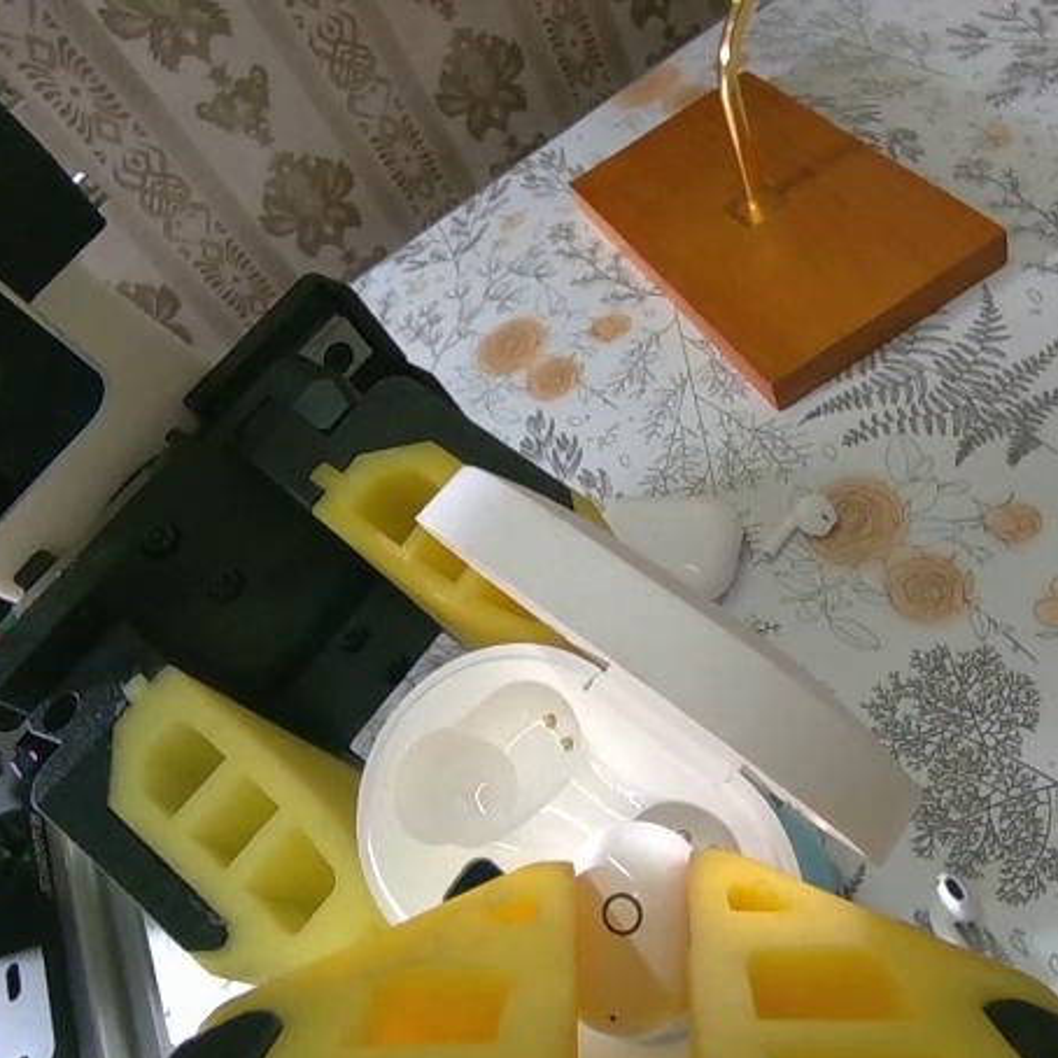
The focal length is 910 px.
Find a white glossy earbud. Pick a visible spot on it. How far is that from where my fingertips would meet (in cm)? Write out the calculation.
Where the fingertips would meet: at (628, 905), depth ≈ 9.3 cm
White glossy earbud: at (635, 863), depth ≈ 9.0 cm
Forward = object depth - fingertip depth = 9.0 - 9.3 = -0.3 cm
Right of the fingertips ≈ 0.1 cm
Down from the fingertips ≈ -0.5 cm
Straight-line distance = √(forward² + right² + down²) = √((-0.3)² + 0.1² + (-0.5)²) = 0.6 cm
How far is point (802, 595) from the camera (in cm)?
34.1
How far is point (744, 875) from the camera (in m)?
0.085
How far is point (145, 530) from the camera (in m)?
0.141
